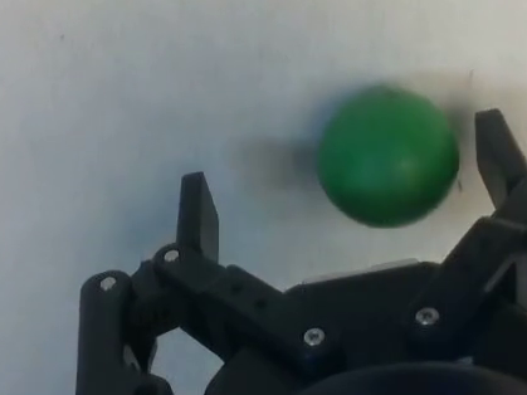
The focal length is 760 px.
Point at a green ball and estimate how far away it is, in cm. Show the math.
Location: (388, 147)
Edge pixels: (342, 209), (434, 106)
Apparent span = sqrt((434 - 342)**2 + (209 - 106)**2) = 138 px
Actual span ~ 4.1 cm
Distance from the camera = focal length * actual span / apparent span = 760 * 4.1 / 138 = 22.6 cm
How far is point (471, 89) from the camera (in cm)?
24.7
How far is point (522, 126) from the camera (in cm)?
25.5
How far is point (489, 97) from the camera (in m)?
0.25
